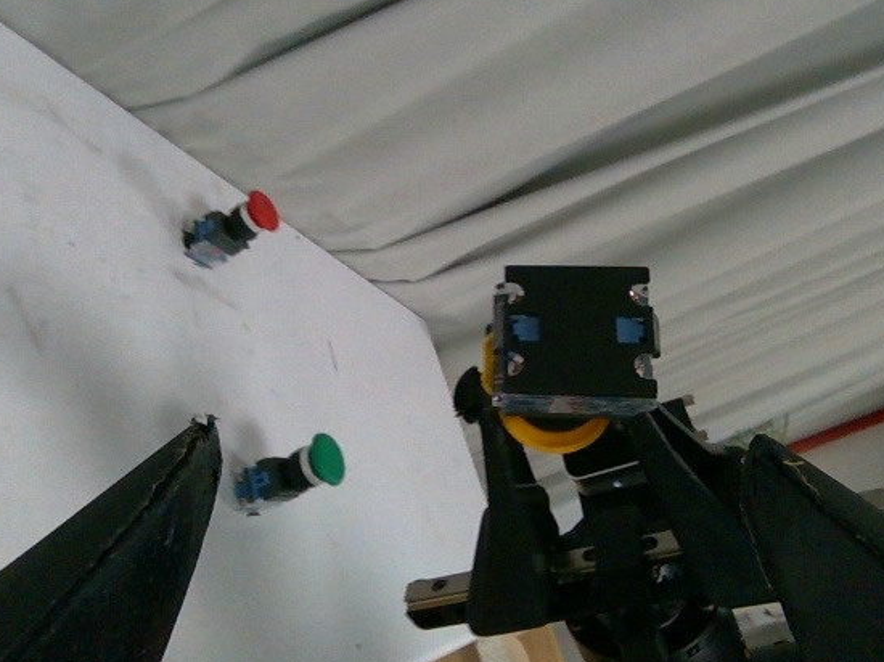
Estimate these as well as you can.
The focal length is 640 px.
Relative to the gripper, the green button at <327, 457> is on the left.
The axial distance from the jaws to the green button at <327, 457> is 0.252 m.
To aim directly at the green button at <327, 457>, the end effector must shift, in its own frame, down.
